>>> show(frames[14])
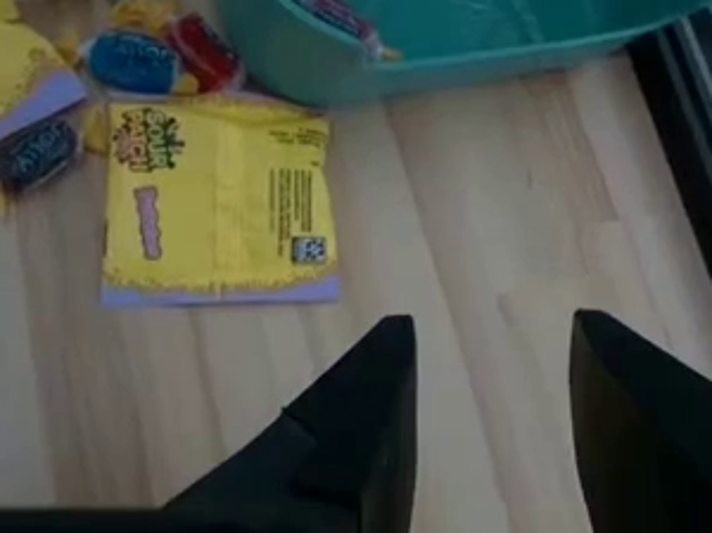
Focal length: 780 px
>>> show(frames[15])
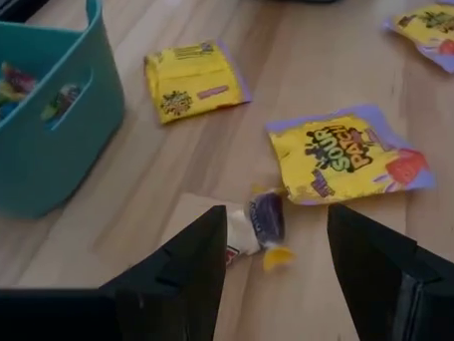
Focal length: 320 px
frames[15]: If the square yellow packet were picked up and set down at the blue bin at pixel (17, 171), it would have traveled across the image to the left.
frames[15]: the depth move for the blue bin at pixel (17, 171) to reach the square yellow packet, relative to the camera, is farther
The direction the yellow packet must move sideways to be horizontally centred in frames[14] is right.
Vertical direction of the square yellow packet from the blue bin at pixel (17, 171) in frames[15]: up
